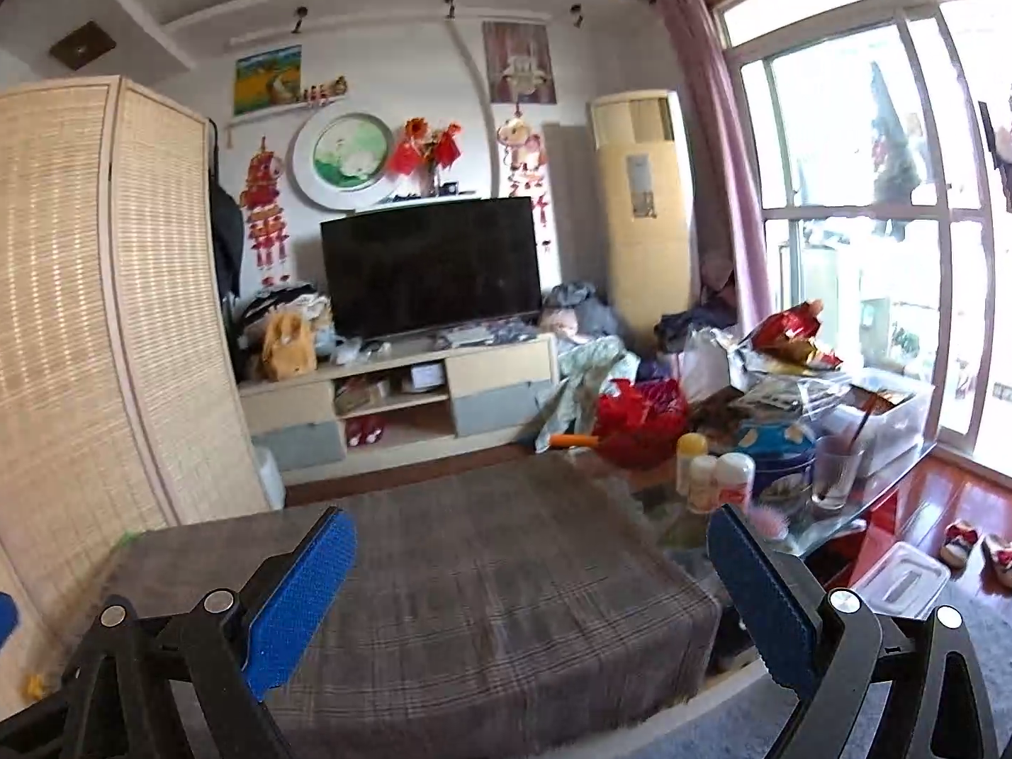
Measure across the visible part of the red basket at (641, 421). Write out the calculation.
Actual span ≈ 17.2 cm
Edges: (596, 423), (687, 423)
Span in pixels = 687 − 596 = 91 px
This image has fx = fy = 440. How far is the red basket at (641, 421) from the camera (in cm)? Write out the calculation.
Distance from the camera = focal length × actual span / span in pixels = 440 × 17.2 / 91 = 83.2 cm
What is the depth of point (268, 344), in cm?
162.3
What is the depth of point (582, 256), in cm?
237.9
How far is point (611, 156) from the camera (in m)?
1.94
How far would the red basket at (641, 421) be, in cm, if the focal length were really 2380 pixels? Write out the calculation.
Distance from the camera = focal length × actual span / span in pixels = 2380 × 17.2 / 91 = 449.8 cm
